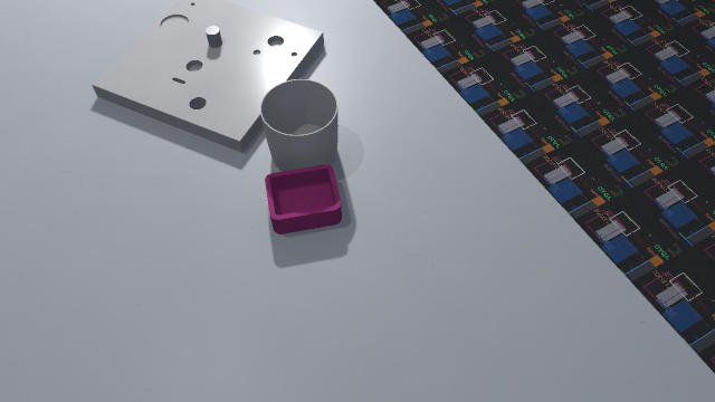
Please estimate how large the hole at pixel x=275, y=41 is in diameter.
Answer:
20 mm
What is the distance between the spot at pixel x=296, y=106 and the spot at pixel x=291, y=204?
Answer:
114 mm
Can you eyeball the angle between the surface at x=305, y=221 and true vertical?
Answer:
0 degrees
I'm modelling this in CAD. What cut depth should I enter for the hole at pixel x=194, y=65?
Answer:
8 mm
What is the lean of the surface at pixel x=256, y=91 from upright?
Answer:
90 degrees
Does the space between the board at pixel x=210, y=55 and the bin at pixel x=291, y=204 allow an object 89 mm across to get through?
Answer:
no
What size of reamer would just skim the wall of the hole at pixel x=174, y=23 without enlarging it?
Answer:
36 mm
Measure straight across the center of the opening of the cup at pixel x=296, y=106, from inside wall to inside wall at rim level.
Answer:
76 mm
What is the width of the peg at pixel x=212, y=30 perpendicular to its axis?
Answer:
17 mm
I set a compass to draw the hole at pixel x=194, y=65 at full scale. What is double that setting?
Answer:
20 mm
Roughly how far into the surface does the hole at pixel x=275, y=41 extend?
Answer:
8 mm
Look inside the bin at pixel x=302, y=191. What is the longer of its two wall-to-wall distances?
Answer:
60 mm
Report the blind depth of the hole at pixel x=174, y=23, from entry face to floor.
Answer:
3 mm
